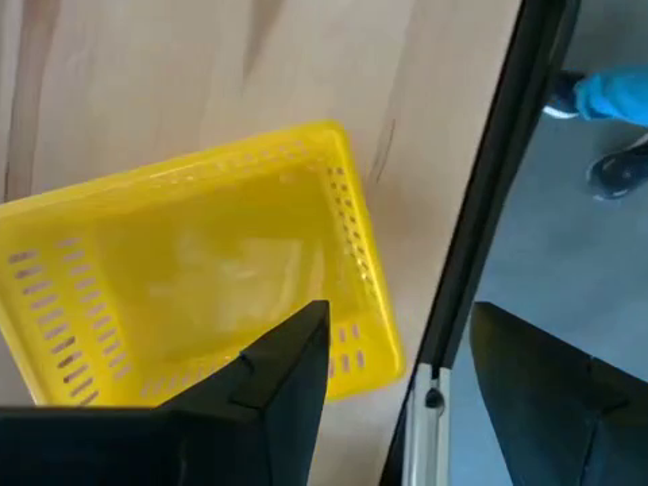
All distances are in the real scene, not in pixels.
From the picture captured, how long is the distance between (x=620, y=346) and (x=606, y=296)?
0.142 metres

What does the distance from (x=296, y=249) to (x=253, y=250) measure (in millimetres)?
23

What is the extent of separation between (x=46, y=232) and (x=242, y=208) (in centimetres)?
8.8

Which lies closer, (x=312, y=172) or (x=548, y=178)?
(x=312, y=172)

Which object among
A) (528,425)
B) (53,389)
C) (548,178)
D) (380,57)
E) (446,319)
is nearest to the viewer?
(528,425)

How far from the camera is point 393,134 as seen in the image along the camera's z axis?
0.227 meters

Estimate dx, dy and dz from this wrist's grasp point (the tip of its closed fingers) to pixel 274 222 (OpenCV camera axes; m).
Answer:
(-0.046, -0.031, 0.123)

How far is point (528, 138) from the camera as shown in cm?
22.6

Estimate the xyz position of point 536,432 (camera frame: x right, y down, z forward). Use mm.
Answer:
(37, 33, 72)

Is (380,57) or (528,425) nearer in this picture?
(528,425)

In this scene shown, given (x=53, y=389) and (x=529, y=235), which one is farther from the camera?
(x=529, y=235)

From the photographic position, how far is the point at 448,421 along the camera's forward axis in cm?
25.6

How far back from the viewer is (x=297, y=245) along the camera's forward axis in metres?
0.233

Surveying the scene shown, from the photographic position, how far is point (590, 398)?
0.192 ft

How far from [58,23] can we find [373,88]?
0.153 m

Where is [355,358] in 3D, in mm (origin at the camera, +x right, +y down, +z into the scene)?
(15, 55, 208)

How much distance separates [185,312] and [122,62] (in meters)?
0.129

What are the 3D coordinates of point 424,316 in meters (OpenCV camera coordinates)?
(0.058, 0.042, 0.245)

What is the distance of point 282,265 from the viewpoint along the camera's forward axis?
0.771 feet

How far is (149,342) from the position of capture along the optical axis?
0.245 m

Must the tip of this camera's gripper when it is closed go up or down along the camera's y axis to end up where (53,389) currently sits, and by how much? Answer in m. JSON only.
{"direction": "down", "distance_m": 0.042}

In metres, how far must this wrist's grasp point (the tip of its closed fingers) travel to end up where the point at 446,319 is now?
0.148

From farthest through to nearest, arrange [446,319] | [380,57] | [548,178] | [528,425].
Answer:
[548,178]
[446,319]
[380,57]
[528,425]

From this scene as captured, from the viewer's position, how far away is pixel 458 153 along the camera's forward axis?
0.227m

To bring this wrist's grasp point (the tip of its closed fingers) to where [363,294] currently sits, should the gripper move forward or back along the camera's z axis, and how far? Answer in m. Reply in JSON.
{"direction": "forward", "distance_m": 0.126}

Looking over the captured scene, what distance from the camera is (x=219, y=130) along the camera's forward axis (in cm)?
22.9

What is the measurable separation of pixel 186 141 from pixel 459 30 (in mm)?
149
